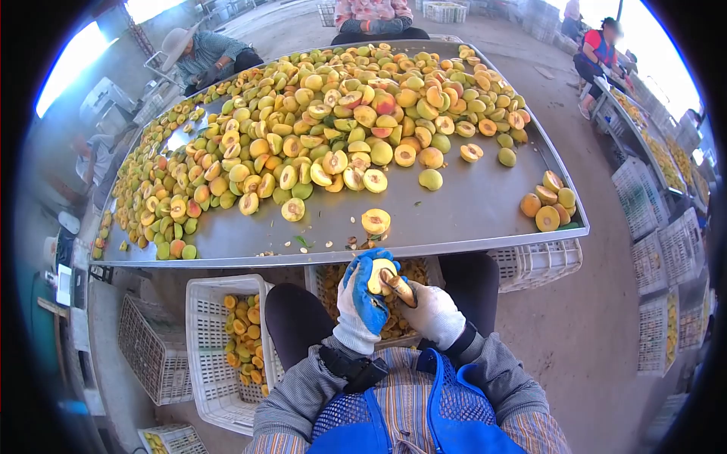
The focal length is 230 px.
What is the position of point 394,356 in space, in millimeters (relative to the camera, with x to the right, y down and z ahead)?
(46, 233, 400)

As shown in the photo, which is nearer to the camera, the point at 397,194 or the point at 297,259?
the point at 297,259

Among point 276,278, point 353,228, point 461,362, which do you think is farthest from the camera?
point 276,278

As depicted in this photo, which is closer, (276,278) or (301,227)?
(301,227)

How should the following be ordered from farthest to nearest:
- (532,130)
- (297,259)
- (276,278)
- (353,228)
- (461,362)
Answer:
(276,278) → (532,130) → (353,228) → (297,259) → (461,362)

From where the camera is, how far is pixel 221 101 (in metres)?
0.92

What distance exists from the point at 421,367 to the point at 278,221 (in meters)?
0.46

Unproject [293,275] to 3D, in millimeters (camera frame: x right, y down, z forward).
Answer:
(-315, 167, 909)

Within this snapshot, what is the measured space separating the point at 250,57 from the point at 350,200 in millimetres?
1370

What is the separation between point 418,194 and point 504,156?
284 millimetres

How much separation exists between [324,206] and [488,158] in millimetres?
479

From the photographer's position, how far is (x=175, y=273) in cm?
95.0

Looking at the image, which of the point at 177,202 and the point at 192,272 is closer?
the point at 177,202

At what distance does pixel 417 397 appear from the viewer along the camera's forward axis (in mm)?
254

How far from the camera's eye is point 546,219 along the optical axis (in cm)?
45.1

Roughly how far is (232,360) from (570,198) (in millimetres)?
1259

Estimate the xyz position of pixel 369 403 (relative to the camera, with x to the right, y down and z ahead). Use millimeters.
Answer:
(-1, 210, 235)

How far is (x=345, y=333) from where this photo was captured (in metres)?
0.29

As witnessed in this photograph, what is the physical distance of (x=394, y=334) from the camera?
2.127ft

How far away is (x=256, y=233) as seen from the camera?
1.790 feet

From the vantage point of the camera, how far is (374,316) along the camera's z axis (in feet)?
1.03

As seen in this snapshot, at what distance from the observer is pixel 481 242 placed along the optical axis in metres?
0.42

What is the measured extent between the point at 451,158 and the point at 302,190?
0.40m
